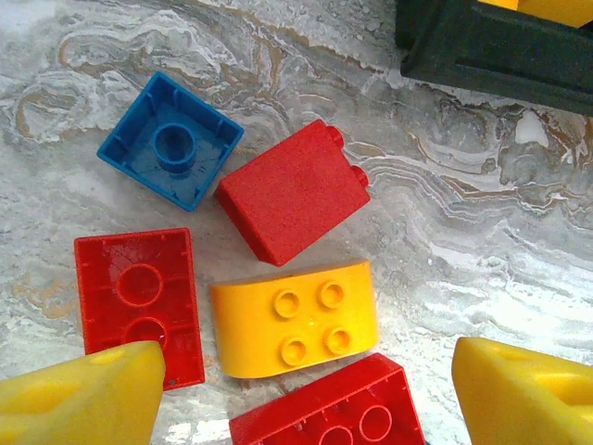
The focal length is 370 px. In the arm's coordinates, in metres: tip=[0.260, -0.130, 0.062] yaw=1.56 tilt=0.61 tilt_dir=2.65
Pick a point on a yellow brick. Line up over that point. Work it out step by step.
Yellow brick: pixel (296, 320)
Spot straight below the gripper: (278, 335)
Offset right in the image ≈ 0.006 m
Offset up in the image ≈ 0.005 m
Image right, in the arm's axes = (cos(yaw), sin(yaw)) = (cos(1.56), sin(1.56)) = (0.011, 1.000)
Image up, in the arm's axes = (-sin(yaw), cos(yaw)) = (-1.000, 0.011)
Move = offset right · image right + offset up · image up = 0.006 · (0.011, 1.000) + 0.005 · (-1.000, 0.011) = (-0.005, 0.006) m
Target = tip + move = (0.260, -0.130) + (-0.005, 0.006) = (0.255, -0.124) m
Length of the move = √((-0.005)² + 0.006²) = 0.008 m
Lined up to begin with (within 0.02 m)? 0.008 < 0.02, so yes
